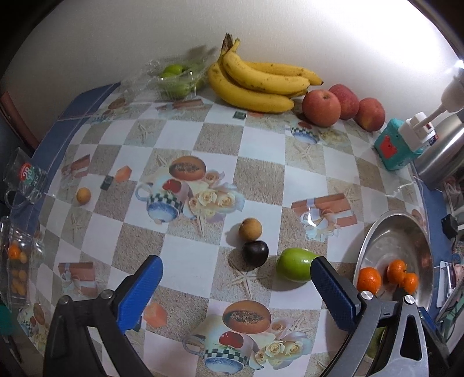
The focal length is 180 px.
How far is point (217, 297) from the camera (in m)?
0.177
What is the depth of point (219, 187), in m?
0.229
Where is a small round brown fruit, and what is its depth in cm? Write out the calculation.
Position in the image: (250, 229)
Endpoints: (242, 238), (258, 221)
Size in the image = √((258 − 242)² + (238 − 221)²) = 23 px
True size ≈ 2.5 cm
Distance = focal length × true size ÷ size in the image = 180 × 2.5 ÷ 23 = 19.6 cm
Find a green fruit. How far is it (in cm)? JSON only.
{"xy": [293, 262], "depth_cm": 16.4}
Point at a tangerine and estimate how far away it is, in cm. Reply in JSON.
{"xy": [369, 280], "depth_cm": 15.3}
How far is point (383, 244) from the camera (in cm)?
20.1
